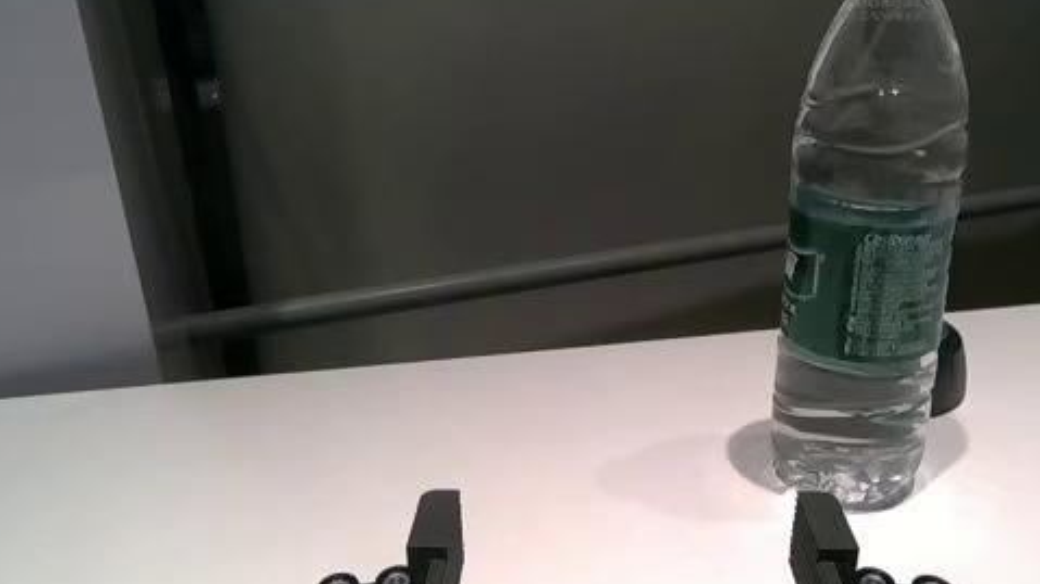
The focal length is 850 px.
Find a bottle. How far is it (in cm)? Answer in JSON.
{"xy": [882, 118], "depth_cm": 27.9}
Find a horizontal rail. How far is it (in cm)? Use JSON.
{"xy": [270, 318], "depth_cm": 67.6}
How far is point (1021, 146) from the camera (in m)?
1.095
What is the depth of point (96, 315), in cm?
46.8
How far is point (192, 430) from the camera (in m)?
0.407
